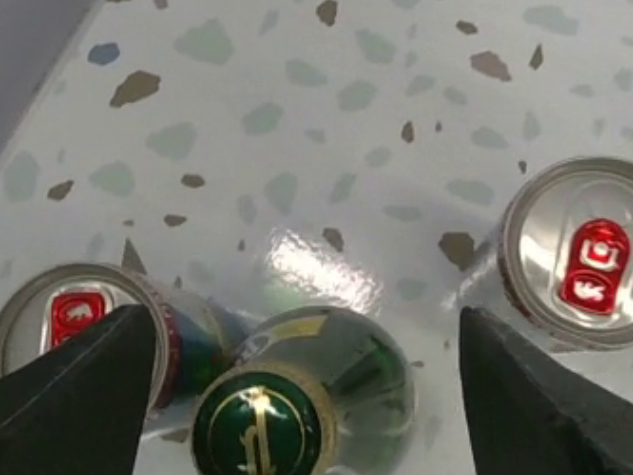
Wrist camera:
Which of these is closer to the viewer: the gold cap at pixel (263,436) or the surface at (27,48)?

The gold cap at pixel (263,436).

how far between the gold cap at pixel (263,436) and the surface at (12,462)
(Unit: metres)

My estimate is 0.062 metres.

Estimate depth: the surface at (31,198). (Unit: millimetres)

That's 356 millimetres.

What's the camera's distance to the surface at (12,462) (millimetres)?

I'd estimate 87 millimetres.

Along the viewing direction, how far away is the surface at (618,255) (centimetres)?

Estimated at 19.2 centimetres.

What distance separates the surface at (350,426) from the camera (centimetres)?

It's about 19.1 centimetres away.

